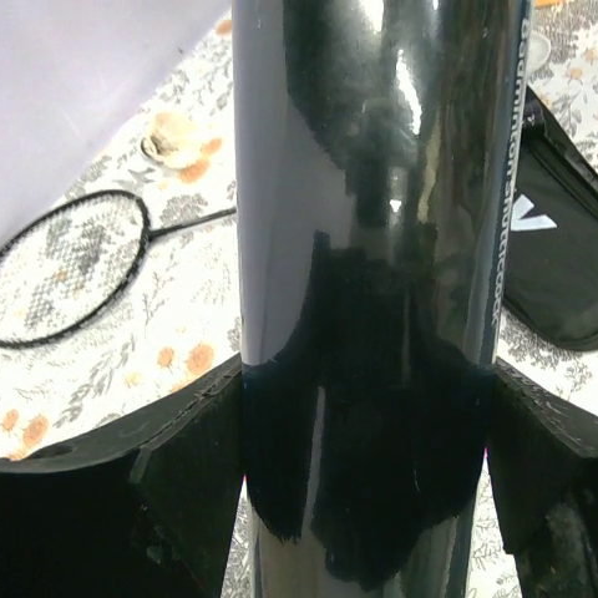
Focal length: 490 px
Prompt: Please say distance from gripper finger tip until the tube at (x=371, y=187).
Response: Approx. 70 millimeters

